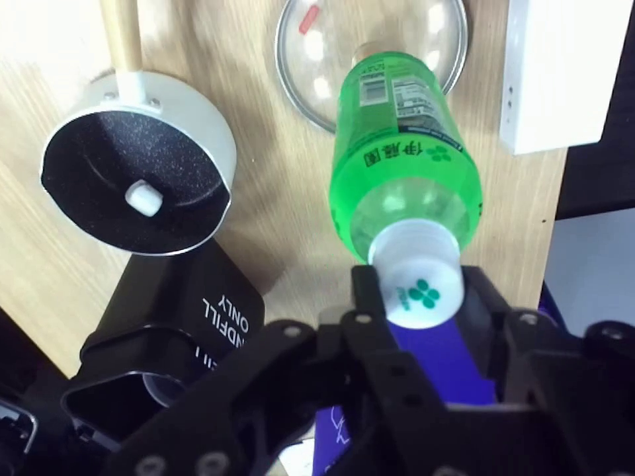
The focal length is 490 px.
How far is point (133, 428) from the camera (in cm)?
49.2
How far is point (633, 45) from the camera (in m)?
1.230
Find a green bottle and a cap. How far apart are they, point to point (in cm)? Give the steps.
Green bottle: at (405, 179), depth ≈ 18.1 cm
Cap: at (414, 250), depth ≈ 15.9 cm
Offset in the image plane ≈ 2.6 cm
Depth offset = 18.1 − 15.9 = 2.2 cm
Distance = √(offset in the image plane² + depth offset²) = √(2.6² + 2.2²) = 3.4 cm
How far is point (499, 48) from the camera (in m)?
0.448
